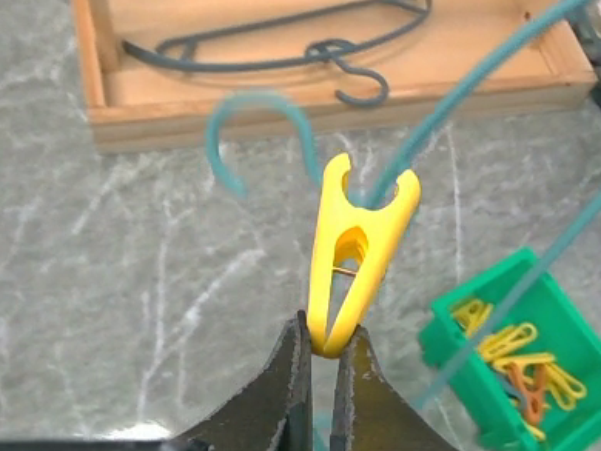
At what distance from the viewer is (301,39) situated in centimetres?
71.3

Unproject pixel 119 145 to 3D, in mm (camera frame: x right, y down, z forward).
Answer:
(-170, -75, 596)

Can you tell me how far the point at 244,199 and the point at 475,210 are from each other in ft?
0.815

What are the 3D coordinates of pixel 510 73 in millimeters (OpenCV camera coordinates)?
(264, -191, 747)

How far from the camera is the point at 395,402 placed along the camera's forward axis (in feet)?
0.304

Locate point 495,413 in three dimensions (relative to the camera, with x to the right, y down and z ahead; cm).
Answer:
(16.4, 15.8, 48.6)

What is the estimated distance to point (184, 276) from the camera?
55.8 cm

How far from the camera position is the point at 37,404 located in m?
0.487

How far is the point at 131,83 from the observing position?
0.643 metres

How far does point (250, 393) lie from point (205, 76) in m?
0.603

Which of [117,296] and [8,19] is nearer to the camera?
[117,296]

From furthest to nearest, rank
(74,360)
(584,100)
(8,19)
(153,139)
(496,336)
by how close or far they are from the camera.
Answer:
(584,100) → (8,19) → (153,139) → (496,336) → (74,360)

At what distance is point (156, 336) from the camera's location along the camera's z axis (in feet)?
1.731

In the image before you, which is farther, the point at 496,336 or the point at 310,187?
the point at 310,187

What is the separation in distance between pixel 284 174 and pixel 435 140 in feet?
0.600

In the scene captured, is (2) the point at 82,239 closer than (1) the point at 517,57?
Yes

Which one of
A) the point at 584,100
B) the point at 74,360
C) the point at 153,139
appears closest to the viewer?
the point at 74,360

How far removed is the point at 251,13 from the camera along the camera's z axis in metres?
0.720

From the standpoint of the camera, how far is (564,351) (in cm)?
53.5

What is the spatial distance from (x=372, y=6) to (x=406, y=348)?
0.436 m

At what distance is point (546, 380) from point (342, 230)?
468mm

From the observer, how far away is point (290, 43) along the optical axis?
70.7 centimetres

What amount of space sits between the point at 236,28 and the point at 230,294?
0.319 m
